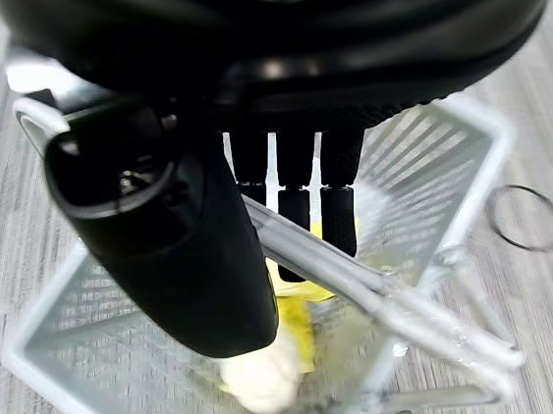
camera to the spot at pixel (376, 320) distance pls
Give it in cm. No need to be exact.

About 10 cm

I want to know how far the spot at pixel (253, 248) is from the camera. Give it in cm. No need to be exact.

About 8 cm

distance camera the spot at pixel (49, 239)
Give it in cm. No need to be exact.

About 62 cm

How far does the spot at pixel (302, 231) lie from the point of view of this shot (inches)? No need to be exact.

About 5 in

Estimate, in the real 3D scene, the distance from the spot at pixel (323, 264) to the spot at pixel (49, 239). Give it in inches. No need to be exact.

About 28 in

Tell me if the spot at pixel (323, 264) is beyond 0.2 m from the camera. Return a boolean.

False

